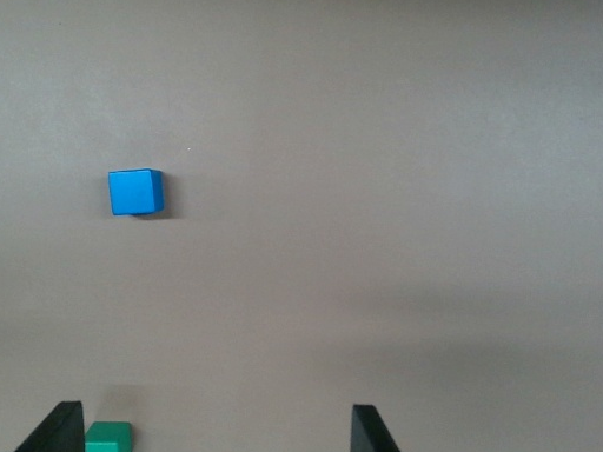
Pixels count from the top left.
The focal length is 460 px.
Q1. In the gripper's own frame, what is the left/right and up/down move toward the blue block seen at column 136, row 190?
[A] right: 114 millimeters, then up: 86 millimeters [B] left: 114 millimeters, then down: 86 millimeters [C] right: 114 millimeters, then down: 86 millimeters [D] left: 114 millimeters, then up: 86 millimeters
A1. D

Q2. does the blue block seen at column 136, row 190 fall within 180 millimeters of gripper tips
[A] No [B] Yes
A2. A

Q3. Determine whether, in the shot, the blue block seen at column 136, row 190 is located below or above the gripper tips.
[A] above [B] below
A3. A

